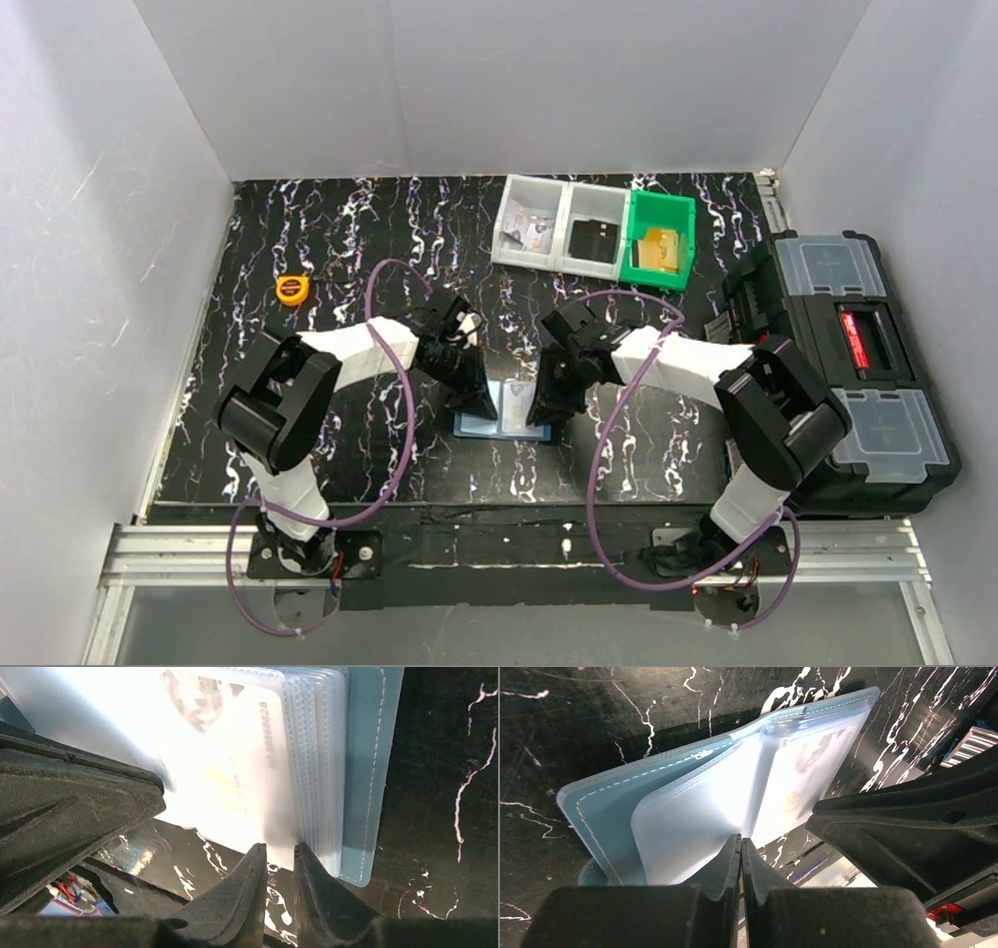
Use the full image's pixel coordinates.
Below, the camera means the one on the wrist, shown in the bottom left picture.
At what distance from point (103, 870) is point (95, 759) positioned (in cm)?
23.2

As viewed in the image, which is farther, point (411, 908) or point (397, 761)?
point (411, 908)

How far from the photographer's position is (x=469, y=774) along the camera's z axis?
0.103 meters

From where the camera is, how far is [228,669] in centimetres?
10.3

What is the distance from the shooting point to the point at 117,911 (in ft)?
1.433

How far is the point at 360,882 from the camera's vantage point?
0.541ft

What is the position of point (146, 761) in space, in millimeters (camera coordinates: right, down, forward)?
(-41, -19, 162)

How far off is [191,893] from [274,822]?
15.6 cm

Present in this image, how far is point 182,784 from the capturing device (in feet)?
0.525

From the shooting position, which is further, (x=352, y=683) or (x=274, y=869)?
(x=274, y=869)

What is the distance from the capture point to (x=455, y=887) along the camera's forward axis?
0.137 meters

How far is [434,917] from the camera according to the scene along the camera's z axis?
15.6 cm

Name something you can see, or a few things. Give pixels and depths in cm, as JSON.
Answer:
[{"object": "printed card", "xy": [217, 742], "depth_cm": 12.8}]

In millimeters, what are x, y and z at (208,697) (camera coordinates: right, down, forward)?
(-12, -32, 115)

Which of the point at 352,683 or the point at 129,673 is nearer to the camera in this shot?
the point at 352,683

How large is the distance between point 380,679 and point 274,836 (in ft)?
0.242

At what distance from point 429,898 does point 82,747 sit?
16.1 centimetres

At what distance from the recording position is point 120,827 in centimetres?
16.1
